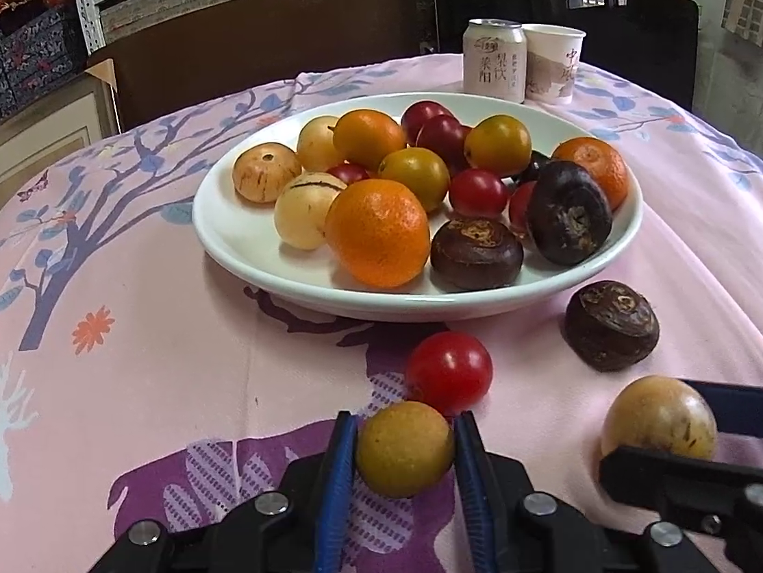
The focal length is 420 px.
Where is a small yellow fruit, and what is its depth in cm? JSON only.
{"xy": [405, 449], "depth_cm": 11.0}
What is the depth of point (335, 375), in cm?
16.7
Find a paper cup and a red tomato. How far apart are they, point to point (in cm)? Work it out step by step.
Paper cup: at (554, 64), depth ~ 35.4 cm
Red tomato: at (449, 372), depth ~ 13.8 cm
Gap in the image plane ~ 31.4 cm
Depth gap = 35.4 - 13.8 = 21.6 cm
Total distance = sqrt(gap in the image plane**2 + depth gap**2) = sqrt(31.4**2 + 21.6**2) = 38.1 cm
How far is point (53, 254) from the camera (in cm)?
25.5
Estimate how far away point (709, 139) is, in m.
0.313
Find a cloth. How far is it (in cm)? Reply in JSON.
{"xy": [136, 405], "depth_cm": 16.0}
